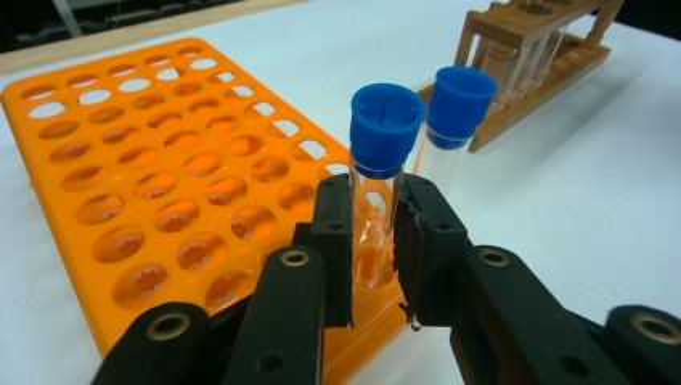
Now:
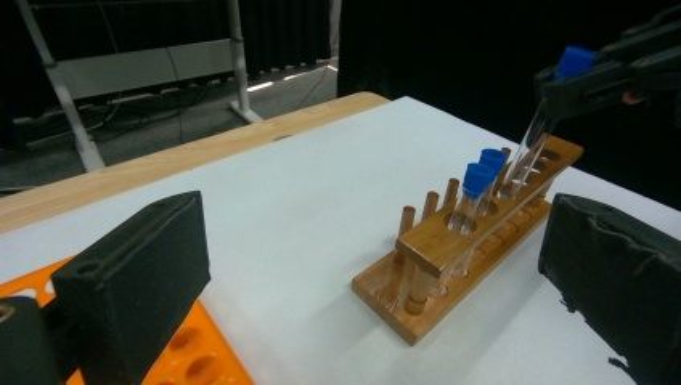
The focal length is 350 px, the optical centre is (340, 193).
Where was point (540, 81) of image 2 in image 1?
moved
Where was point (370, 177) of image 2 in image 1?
[410, 29]
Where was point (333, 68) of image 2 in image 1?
out of view
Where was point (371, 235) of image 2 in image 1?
[419, 72]
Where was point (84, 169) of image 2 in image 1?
hidden
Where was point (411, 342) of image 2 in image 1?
[472, 150]
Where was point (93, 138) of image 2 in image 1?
hidden
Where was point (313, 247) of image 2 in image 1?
[361, 81]
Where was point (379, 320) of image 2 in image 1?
hidden
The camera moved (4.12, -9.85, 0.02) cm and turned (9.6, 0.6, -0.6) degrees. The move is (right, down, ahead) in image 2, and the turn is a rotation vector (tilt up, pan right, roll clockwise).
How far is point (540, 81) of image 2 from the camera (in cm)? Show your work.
Match in image 1: it moved, so can't triangulate
Estimated depth ≈ 21.9 cm
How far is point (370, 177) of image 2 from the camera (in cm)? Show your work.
Match in image 1: (410, 29)
Lens distortion: small
With the camera's turn undone = (410, 29) rotated by (-9.6, -0.6, 0.6) degrees = (403, 97)
Shift in y = 97 − 177 = -80 px
Pixels from centre = 97 − 193 = -96 px
Depth = (focal length × move down − pixels from centre × move ahead) / shift = (350 × (-9.85) − (-96) × 0.02) / (-80) = (-3447.5 − (-1.92)) / (-80) = -3445.58 / (-80) = 43.1 cm
